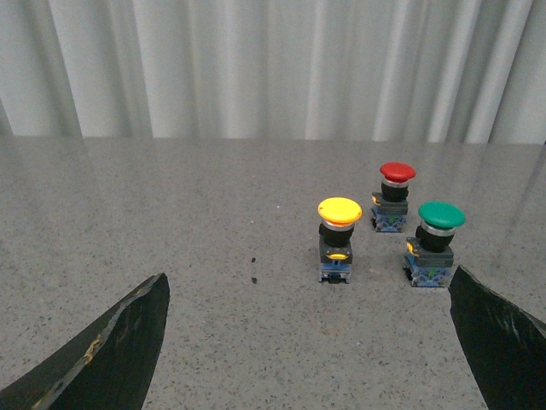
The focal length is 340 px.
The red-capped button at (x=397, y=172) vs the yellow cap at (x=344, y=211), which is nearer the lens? The yellow cap.
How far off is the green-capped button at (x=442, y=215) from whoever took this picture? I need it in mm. Around 291 millimeters.
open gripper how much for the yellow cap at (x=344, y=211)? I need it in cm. Around 4 centimeters.
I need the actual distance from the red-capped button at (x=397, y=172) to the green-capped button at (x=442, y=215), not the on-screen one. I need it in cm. Around 9 centimeters.
